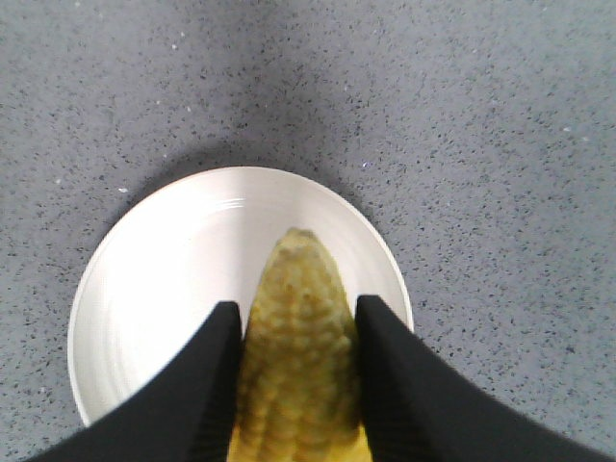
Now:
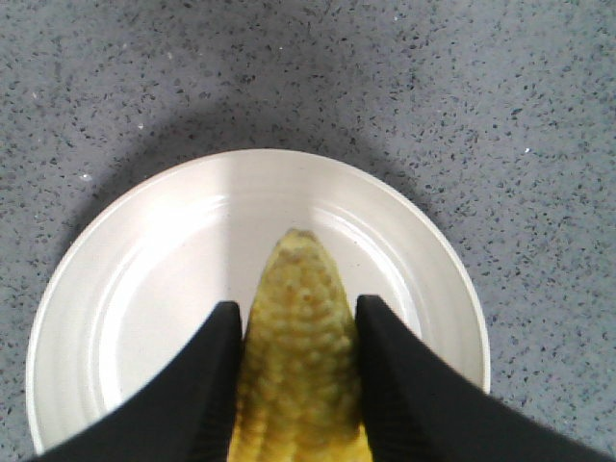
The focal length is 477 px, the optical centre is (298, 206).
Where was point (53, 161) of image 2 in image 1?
[101, 177]
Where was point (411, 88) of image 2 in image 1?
[357, 134]
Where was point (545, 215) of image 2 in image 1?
[458, 226]
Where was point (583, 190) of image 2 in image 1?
[487, 209]
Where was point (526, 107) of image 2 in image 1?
[441, 149]
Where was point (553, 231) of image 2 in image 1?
[466, 238]
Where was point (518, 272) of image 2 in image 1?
[440, 269]
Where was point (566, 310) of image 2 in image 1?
[480, 300]
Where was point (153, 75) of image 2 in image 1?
[176, 121]
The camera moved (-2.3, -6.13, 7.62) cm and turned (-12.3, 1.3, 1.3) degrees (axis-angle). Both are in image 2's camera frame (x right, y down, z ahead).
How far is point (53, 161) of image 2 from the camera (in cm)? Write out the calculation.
Match in image 1: (101, 177)
Lens distortion: small
Without the rotation = (101, 177) rotated by (12.3, -1.3, -1.3) degrees = (79, 75)
Shift in y = 75 - 161 = -86 px
Pixels from centre = 75 - 206 = -131 px
Depth = (focal length * move down - pixels from centre * move ahead) / shift = (477 * (-6.13) - (-131) * 7.62) / (-86) = (-2924.01 - (-998.22)) / (-86) = -1925.79 / (-86) = 22.4 cm
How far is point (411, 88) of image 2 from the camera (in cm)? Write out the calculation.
Match in image 1: (357, 134)
Lens distortion: small
Without the rotation = (357, 134) rotated by (12.3, -1.3, -1.3) degrees = (346, 23)
Shift in x = 346 - 411 = -65 px
Pixels from centre = 346 - 298 = 48 px
Depth = (focal length * move right - pixels from centre * move ahead) / shift = (477 * (-2.3) - 48 * 7.62) / (-65) = (-1097.1 - 365.76) / (-65) = -1462.86 / (-65) = 22.5 cm
